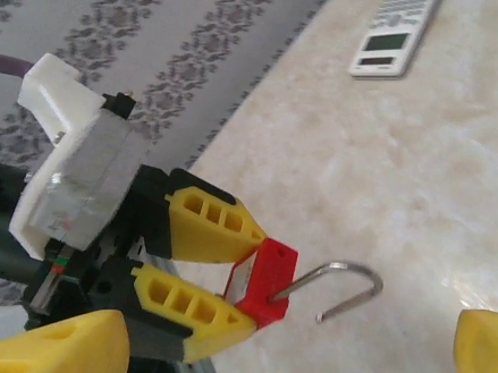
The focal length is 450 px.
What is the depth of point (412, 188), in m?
0.41
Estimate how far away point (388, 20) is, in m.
0.53
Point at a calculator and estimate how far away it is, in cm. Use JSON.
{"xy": [410, 1], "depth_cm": 52.2}
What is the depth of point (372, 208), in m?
0.43
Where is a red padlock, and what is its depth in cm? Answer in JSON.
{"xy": [267, 270], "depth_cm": 22.1}
